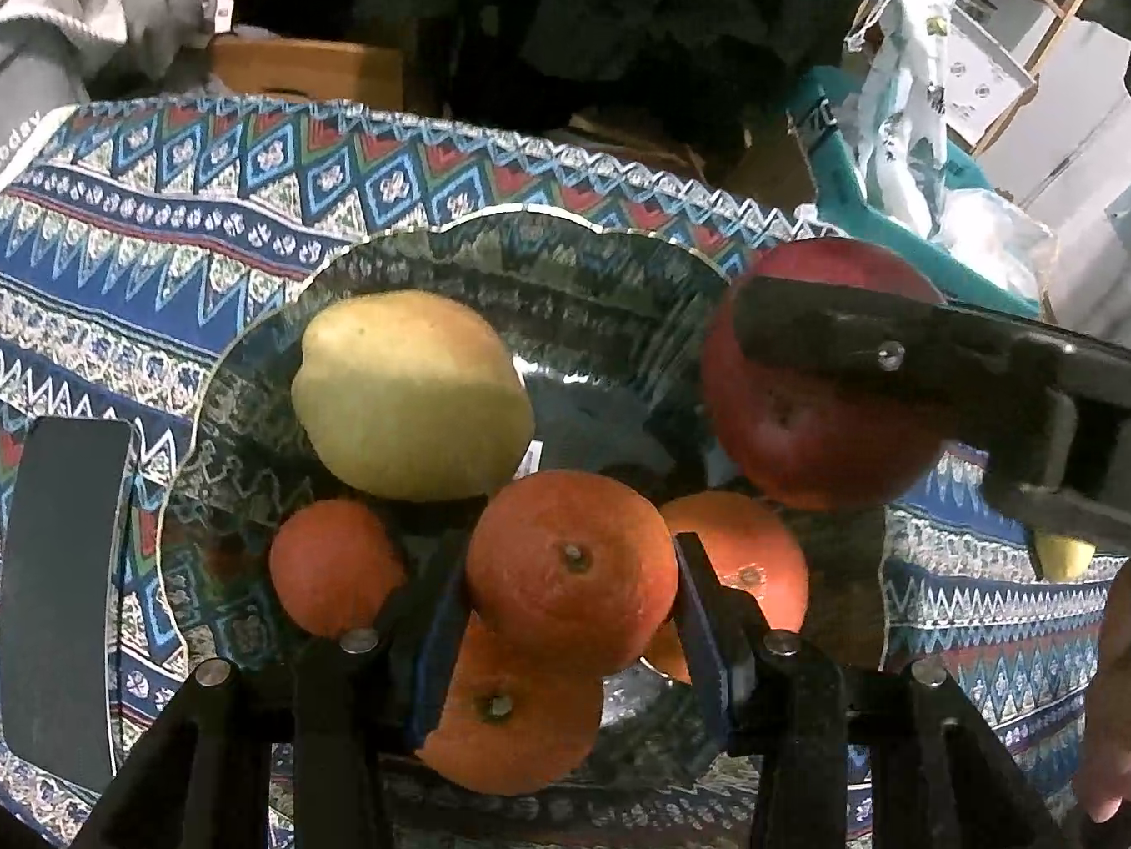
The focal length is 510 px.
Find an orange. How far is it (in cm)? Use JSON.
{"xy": [573, 565], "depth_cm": 9.1}
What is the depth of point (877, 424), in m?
0.092
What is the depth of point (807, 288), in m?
0.088
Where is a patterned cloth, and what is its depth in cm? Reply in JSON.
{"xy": [161, 223], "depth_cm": 18.5}
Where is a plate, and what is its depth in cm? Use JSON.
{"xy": [601, 317], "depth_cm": 20.4}
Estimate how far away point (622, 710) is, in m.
0.169
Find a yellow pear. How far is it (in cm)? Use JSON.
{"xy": [411, 400], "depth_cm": 14.2}
